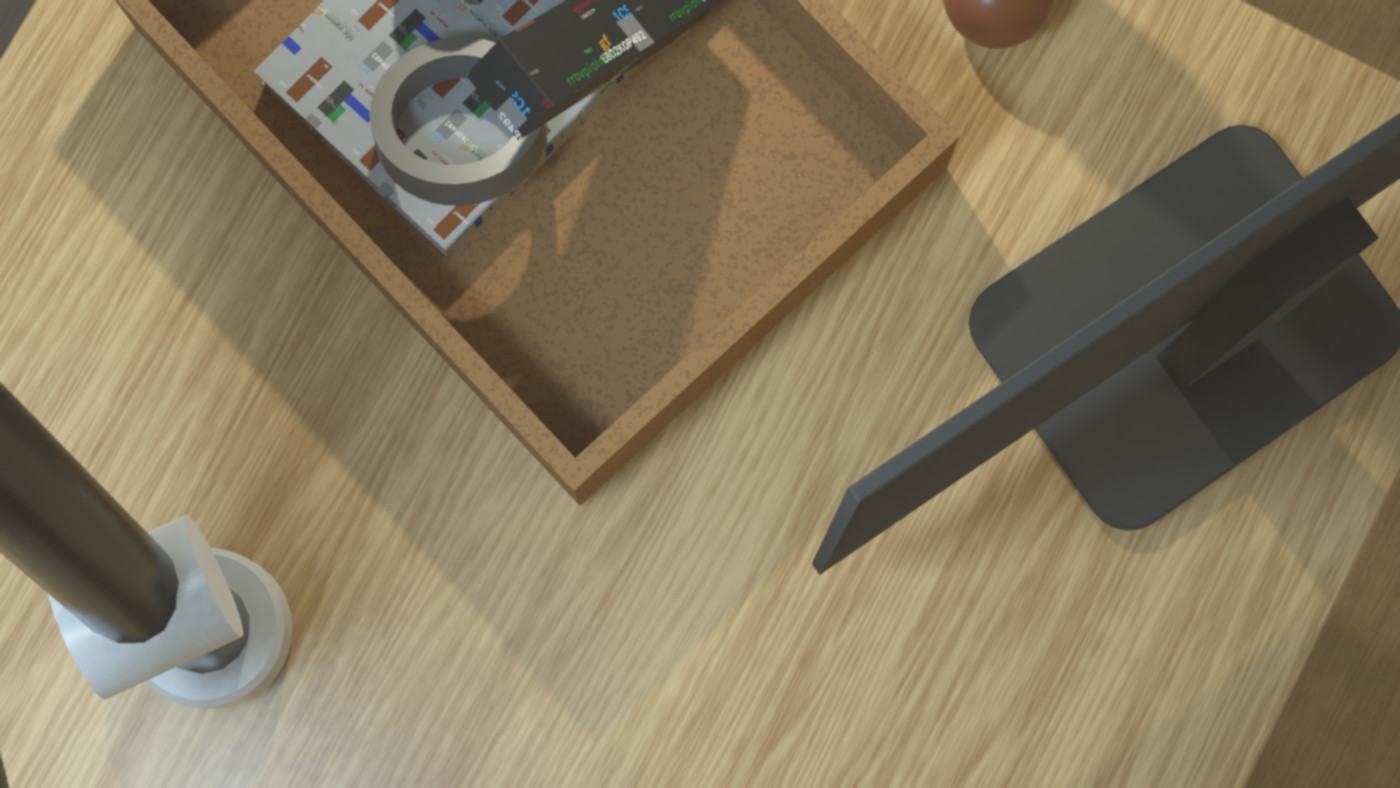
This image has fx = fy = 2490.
- the point at x=846, y=132 depth value: 1.5 m.
- the monitor at x=1188, y=377 range from camera: 1.4 m.
- the point at x=963, y=365 depth estimate: 1.5 m.
- dist the monitor at x=1188, y=377 to the point at x=431, y=6: 0.5 m.
- greater camera distance (the point at x=431, y=6, the point at x=1394, y=495): The point at x=1394, y=495.
- distance from camera to the point at x=254, y=231: 1.5 m.
- direct distance the point at x=1394, y=495–the point at x=846, y=132: 1.0 m.
- the point at x=998, y=587 camera range: 1.5 m.
